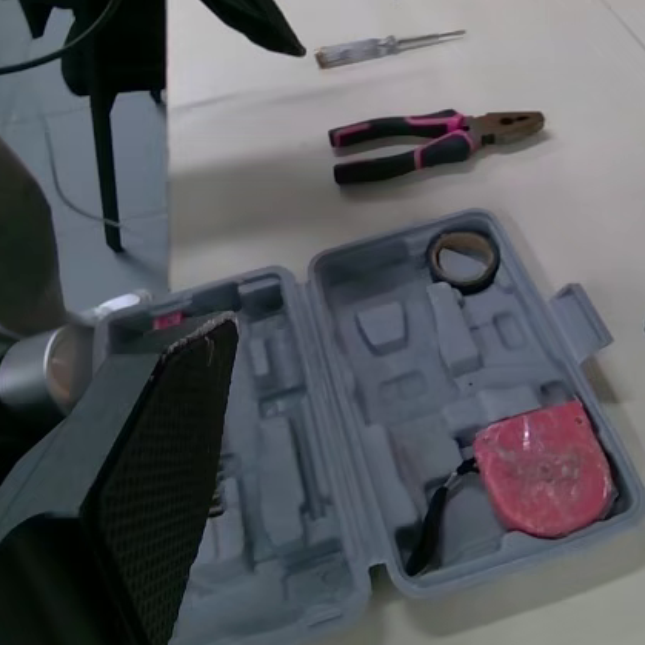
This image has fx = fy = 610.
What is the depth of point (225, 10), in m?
0.314
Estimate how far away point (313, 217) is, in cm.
40.6
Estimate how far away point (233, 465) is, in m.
0.299
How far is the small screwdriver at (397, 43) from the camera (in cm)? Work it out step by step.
Real span ≈ 12.9 cm
Opposite edges: (316, 60), (464, 30)
Span in the image = √((464 − 316)² + (60 − 30)²) = 151 px
Depth = focal length × real span / span in the image = 610 × 12.9 / 151 = 52.1 cm
